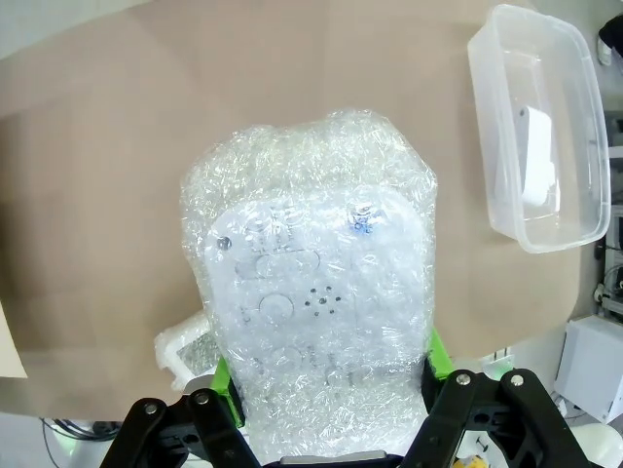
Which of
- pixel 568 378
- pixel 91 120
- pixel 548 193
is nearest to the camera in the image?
pixel 91 120

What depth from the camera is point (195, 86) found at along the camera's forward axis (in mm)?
395

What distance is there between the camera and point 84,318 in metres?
0.415

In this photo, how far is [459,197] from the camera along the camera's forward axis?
47.7 cm

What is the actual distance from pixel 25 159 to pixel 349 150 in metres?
0.508

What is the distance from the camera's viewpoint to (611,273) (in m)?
1.717

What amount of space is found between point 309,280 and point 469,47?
0.515m

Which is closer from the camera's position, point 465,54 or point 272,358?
point 272,358

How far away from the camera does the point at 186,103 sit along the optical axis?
15.63 inches

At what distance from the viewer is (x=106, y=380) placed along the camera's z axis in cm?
43.4

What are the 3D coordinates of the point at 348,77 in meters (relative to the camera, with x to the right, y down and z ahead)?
(0.040, -0.226, 0.425)

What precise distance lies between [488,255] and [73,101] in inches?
25.41

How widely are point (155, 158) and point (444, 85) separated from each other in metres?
0.409

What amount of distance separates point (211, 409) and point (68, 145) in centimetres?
45.6

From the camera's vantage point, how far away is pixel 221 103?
0.404 meters

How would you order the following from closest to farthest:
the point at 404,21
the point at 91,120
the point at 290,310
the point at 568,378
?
the point at 290,310 < the point at 91,120 < the point at 404,21 < the point at 568,378

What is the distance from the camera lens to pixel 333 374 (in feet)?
0.378

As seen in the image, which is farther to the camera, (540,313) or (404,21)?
(540,313)

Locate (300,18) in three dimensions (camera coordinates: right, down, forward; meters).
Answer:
(-0.023, -0.310, 0.401)

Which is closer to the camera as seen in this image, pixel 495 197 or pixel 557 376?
pixel 495 197

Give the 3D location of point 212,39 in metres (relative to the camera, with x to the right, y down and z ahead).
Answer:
(-0.137, -0.273, 0.388)

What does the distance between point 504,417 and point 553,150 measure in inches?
22.40

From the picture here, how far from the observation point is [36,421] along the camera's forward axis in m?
0.431
